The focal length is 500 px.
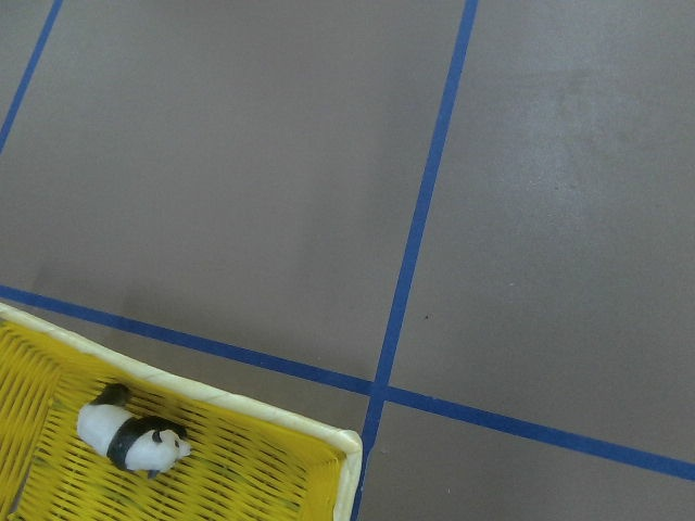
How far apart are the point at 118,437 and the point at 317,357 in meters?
0.139

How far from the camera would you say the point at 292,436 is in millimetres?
285

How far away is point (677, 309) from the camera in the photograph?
0.325 m

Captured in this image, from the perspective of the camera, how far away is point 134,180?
427mm

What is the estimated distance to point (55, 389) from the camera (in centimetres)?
38.3

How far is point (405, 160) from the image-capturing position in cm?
38.5

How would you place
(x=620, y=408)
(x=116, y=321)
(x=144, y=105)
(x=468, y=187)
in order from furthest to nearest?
1. (x=144, y=105)
2. (x=116, y=321)
3. (x=468, y=187)
4. (x=620, y=408)

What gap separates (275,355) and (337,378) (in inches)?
1.95

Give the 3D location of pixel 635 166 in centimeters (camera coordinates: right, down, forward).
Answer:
(20.2, -6.5, 35.1)

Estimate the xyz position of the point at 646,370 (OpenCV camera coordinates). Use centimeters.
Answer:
(19.1, 7.2, 32.0)

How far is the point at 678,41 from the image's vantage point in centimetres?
36.6

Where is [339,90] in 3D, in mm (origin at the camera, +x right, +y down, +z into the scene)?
(-7, -138, 410)

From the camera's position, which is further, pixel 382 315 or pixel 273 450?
pixel 382 315

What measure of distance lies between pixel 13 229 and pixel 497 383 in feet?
1.385

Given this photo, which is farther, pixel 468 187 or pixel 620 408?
pixel 468 187

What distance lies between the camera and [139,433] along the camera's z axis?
32.4 cm

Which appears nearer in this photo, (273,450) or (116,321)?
(273,450)

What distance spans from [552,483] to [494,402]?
0.059 metres

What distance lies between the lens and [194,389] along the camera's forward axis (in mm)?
294

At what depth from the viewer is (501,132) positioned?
1.231ft

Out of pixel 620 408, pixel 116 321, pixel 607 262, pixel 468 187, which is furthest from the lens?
pixel 116 321

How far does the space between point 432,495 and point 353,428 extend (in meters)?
0.066

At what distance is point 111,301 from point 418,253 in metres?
0.248
